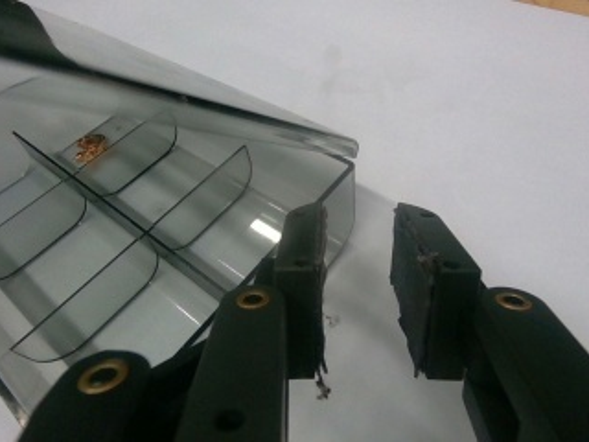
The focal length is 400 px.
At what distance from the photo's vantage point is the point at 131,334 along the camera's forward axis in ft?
0.544

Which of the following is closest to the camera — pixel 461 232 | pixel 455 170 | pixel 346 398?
pixel 346 398

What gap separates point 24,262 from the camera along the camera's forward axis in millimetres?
197

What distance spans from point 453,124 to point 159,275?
169 mm

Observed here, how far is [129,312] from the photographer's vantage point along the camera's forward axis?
6.78 inches

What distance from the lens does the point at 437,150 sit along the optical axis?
0.673 ft

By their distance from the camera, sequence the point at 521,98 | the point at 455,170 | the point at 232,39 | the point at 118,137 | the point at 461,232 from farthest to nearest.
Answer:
1. the point at 232,39
2. the point at 118,137
3. the point at 521,98
4. the point at 455,170
5. the point at 461,232

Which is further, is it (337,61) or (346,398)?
(337,61)

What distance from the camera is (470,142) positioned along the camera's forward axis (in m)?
0.205

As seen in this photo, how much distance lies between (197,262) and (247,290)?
112 mm

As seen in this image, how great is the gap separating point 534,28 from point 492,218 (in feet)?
0.556

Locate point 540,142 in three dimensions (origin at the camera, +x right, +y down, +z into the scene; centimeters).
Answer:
(12.7, -4.0, 19.8)

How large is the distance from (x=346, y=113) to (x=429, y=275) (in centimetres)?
17.4

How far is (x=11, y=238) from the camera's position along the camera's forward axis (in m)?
0.208

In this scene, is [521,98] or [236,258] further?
[521,98]

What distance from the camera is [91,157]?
23.4cm

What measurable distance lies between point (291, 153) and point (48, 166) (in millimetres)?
139

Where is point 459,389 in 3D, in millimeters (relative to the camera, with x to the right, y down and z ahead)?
(58, 59, 136)

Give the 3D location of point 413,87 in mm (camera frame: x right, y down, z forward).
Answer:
(72, -81, 239)

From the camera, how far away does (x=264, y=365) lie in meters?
0.056

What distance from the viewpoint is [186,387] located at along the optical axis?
0.214 feet

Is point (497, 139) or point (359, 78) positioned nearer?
point (497, 139)

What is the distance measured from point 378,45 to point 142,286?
0.215 meters
